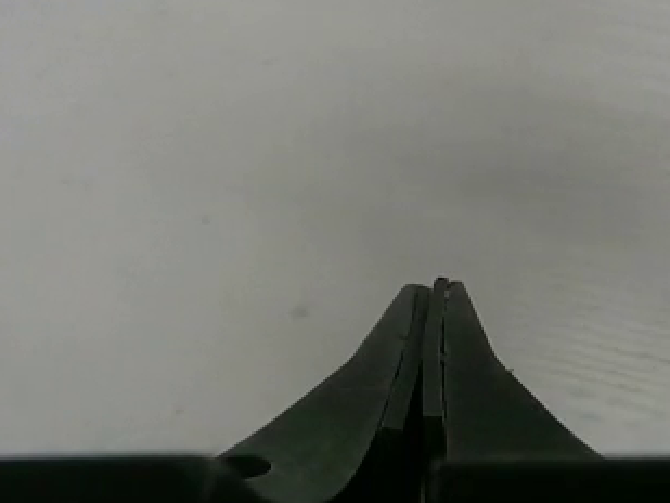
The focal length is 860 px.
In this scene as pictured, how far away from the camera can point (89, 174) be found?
24.0 centimetres

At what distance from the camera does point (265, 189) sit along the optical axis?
0.220 m

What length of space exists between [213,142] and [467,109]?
0.067m

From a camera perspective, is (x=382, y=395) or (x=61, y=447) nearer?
(x=382, y=395)

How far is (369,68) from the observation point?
200mm

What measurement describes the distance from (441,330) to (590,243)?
0.280 feet

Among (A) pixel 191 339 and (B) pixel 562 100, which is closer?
(B) pixel 562 100

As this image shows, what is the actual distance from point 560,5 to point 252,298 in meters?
0.109

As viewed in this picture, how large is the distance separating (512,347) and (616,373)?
1.00 inches

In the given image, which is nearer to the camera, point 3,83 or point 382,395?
point 382,395

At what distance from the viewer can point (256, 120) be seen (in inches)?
8.49

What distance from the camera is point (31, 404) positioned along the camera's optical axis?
271 millimetres

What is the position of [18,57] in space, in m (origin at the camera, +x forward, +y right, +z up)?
(0.239, -0.083, 0.052)

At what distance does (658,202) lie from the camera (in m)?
0.182

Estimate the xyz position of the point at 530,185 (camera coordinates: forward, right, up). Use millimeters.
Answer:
(192, 45, 15)

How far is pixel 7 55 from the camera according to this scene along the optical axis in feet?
0.787

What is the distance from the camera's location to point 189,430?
0.251m

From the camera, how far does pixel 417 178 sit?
20.3cm

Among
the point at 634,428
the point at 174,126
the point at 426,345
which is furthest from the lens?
the point at 174,126

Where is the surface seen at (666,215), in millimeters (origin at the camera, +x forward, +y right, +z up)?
(182, 73, 8)

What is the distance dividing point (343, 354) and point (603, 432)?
0.068 m

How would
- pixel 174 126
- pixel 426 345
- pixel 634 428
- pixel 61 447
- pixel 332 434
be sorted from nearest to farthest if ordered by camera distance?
pixel 332 434
pixel 426 345
pixel 634 428
pixel 174 126
pixel 61 447

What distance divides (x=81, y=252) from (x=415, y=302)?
141 millimetres
